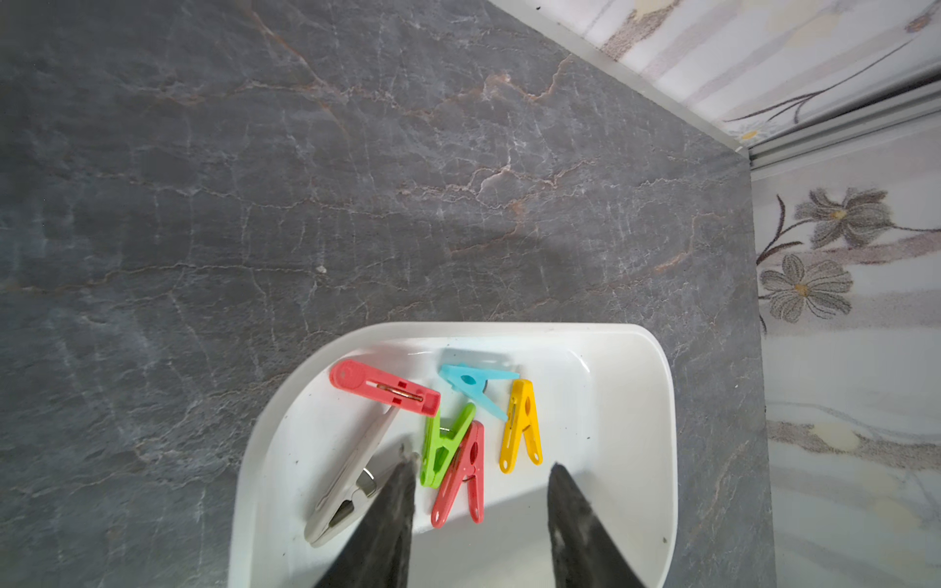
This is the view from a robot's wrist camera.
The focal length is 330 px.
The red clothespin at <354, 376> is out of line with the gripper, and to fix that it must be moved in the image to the right.
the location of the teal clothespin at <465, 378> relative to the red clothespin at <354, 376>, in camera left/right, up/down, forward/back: 48 millimetres right, 14 millimetres down and 53 millimetres forward
